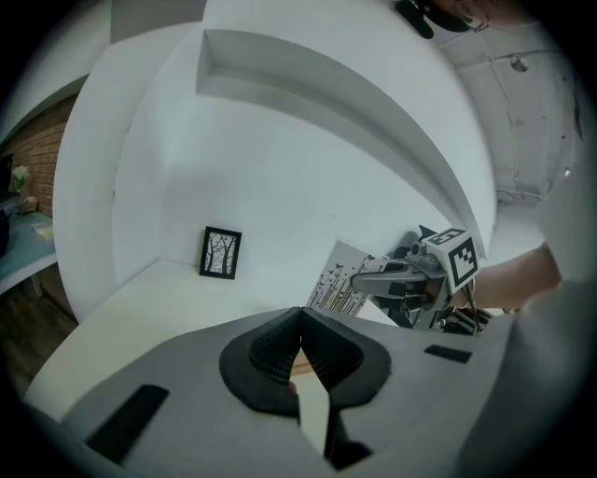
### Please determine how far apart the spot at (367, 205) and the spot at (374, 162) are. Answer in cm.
18.5

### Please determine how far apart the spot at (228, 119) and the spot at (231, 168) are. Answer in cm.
16.3

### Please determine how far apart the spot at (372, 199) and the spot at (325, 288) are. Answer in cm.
48.5

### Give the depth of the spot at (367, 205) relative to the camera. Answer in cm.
54.0

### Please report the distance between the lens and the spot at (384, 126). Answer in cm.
44.6

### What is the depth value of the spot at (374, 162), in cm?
50.4

